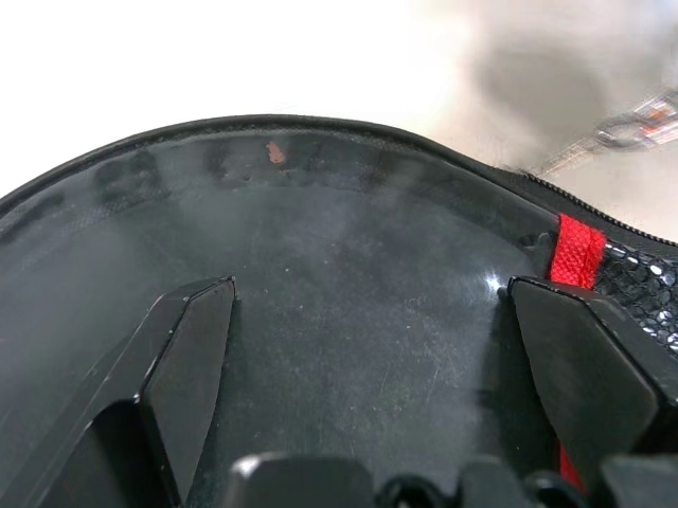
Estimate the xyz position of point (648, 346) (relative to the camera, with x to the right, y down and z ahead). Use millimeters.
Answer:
(49, 14, 65)

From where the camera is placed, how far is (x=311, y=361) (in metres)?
0.097

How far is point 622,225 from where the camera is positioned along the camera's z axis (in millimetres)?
109

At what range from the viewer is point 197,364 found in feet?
0.253

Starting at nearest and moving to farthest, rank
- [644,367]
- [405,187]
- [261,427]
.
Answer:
1. [644,367]
2. [261,427]
3. [405,187]

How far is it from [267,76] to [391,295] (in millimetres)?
101

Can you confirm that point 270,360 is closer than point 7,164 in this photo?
Yes

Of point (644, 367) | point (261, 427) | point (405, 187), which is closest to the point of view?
point (644, 367)

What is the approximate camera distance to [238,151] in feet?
0.400

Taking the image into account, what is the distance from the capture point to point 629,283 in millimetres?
95

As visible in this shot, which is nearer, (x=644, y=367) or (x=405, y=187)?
(x=644, y=367)

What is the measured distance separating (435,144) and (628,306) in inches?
2.45

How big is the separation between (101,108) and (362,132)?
0.096 m

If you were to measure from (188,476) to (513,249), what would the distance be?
0.089 meters

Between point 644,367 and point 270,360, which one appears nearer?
point 644,367

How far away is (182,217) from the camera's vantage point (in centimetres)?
11.5

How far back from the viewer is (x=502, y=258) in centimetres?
10.8

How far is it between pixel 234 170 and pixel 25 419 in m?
0.079

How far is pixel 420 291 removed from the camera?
0.343ft

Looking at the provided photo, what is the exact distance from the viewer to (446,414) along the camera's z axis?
0.092m

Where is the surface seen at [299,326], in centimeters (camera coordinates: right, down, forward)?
(-0.9, 1.7, 10.1)

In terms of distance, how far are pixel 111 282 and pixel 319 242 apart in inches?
2.11

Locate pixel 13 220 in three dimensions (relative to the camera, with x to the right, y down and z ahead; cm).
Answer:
(-8.6, -0.9, 10.9)
